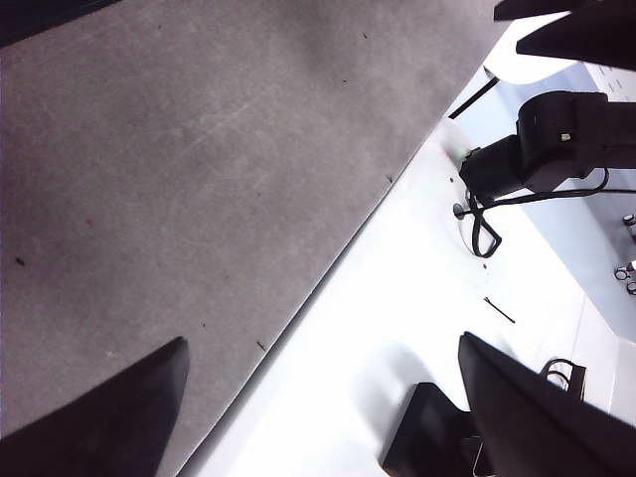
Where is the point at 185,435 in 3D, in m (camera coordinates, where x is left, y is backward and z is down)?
(0.087, -0.281, 0.122)

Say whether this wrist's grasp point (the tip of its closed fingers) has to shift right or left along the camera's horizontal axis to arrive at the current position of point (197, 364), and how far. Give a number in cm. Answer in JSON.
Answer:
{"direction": "left", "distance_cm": 8.5}

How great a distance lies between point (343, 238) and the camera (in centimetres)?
39.8

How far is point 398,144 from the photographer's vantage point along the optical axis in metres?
0.477

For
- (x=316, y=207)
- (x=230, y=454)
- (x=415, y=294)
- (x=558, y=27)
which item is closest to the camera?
(x=558, y=27)

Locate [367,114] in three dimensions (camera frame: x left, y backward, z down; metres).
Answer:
(-0.042, -0.458, -0.126)

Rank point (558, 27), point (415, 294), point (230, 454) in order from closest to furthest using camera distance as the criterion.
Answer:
point (558, 27), point (230, 454), point (415, 294)

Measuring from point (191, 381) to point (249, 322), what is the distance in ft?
0.184

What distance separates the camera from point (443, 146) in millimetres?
526

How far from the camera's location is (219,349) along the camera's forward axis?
0.307m

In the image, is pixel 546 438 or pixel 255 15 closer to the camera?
pixel 546 438

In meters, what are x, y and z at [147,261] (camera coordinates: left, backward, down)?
(0.115, -0.292, 0.015)

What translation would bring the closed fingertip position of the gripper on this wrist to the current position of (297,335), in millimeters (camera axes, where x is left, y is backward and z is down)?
(22, -224, 44)

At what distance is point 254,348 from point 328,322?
0.070 metres

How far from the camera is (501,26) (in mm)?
696

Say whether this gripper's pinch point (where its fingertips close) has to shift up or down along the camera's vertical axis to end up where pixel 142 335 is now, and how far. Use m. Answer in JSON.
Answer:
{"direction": "down", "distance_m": 0.030}

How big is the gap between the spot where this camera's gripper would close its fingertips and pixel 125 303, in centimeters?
19.9

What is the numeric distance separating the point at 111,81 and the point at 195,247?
0.125 metres

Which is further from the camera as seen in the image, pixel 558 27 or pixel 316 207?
pixel 316 207

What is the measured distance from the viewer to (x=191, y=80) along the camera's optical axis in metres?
0.344

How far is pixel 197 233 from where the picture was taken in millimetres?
318

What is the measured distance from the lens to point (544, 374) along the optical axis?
539 millimetres

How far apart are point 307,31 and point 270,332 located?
28.8cm

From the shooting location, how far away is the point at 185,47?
348 millimetres

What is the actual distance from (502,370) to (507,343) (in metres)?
0.454

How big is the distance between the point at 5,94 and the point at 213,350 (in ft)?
0.655
